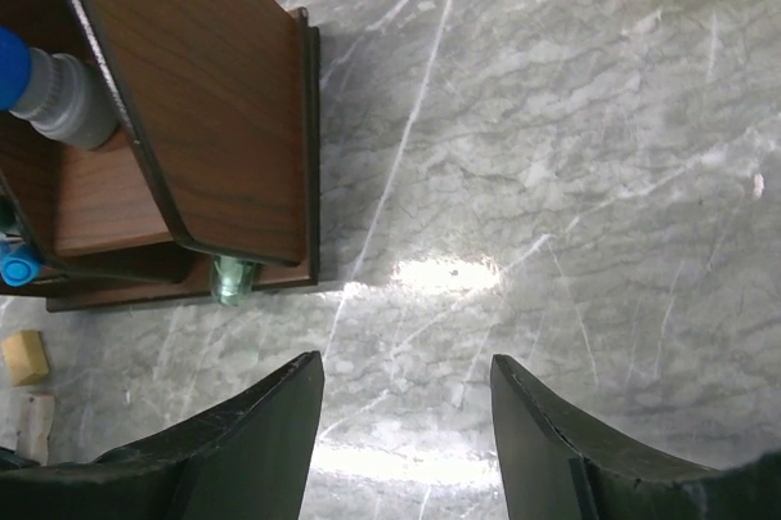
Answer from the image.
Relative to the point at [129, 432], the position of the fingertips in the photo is higher.
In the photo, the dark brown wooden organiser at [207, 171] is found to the left of the gripper.
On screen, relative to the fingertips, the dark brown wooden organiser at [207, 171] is higher.
